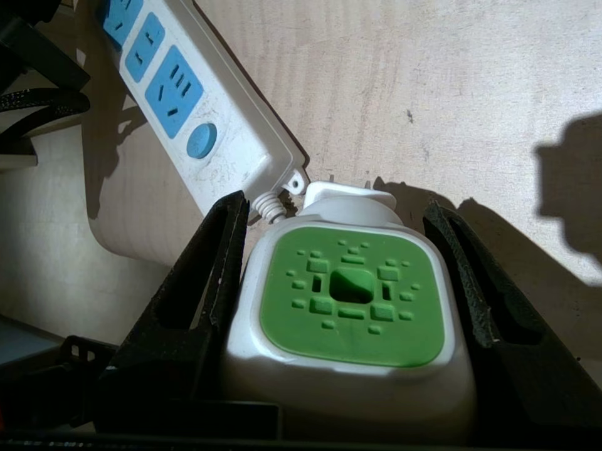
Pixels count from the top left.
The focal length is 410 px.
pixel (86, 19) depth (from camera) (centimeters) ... 30.0
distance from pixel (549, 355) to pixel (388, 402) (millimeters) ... 30
